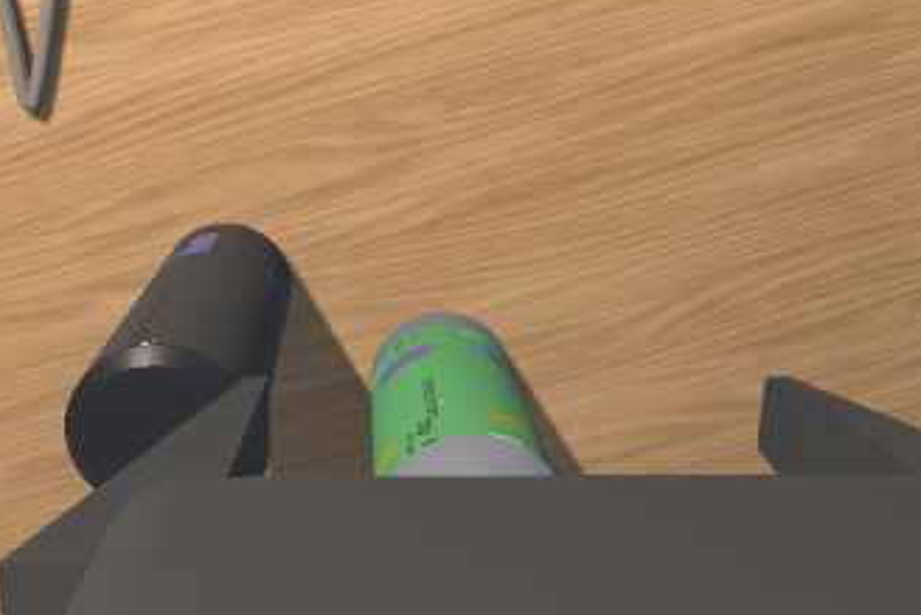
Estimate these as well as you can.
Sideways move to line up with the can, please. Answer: Laterally, the can lies away from the gripper tips by 7.9 centimetres to the left.
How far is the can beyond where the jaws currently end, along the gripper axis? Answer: To be level with the can, the gripper must still advance 6.8 centimetres.
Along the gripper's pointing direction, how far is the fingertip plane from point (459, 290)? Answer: Measured along the approach axis, the fingertips are short of point (459, 290) by 20.0 centimetres.
